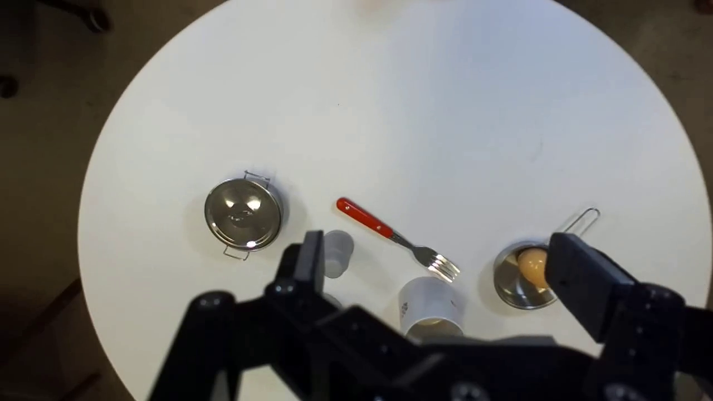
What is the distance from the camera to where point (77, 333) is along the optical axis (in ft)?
5.19

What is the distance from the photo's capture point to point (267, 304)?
11.2 centimetres

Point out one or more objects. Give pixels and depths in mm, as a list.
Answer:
- white round table (362, 83): 512 mm
- pale mug (429, 303): 521 mm
- grey shaker (338, 253): 525 mm
- red-handled fork (365, 219): 556 mm

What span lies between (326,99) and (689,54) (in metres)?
1.22

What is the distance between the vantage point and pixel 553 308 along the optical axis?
1.916ft

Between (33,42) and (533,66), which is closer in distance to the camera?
(533,66)

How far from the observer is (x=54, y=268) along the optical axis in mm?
1555

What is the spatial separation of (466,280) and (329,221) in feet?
0.70

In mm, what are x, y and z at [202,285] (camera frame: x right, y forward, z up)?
(-237, 624, -127)

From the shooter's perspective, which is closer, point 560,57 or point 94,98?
point 560,57

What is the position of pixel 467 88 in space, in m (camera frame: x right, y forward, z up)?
(0.134, 0.502, 0.140)

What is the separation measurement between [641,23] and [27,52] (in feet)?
6.15

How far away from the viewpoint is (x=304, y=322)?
3.98 inches

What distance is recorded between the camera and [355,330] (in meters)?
0.09

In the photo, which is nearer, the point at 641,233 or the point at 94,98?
the point at 641,233

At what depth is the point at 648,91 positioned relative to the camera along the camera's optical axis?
48.4cm

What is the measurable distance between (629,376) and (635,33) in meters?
1.42

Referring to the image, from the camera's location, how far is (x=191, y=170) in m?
0.57
